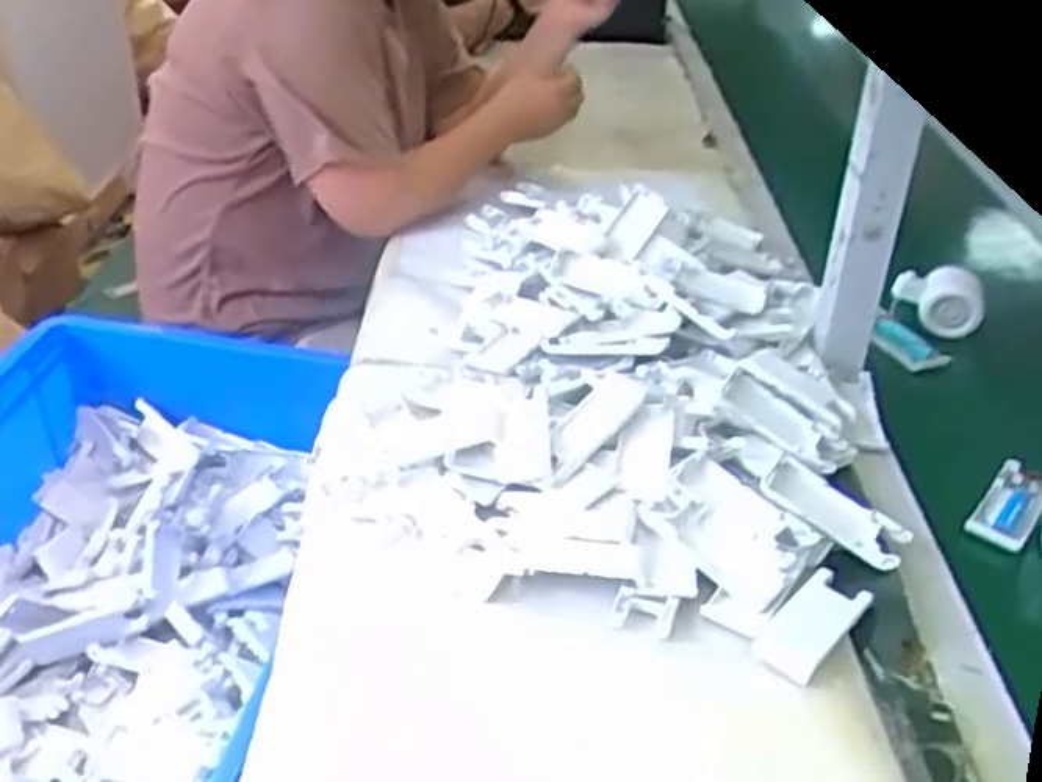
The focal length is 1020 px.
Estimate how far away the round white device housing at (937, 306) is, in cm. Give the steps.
Edge pixels: (891, 296), (984, 296)
Physical span ≈ 9.5 cm
Span in the image = 984 − 891 = 93 px
Distance from the camera = focal length × physical span ÷ span in the image = 1020 × 9.5 ÷ 93 = 104.2 cm
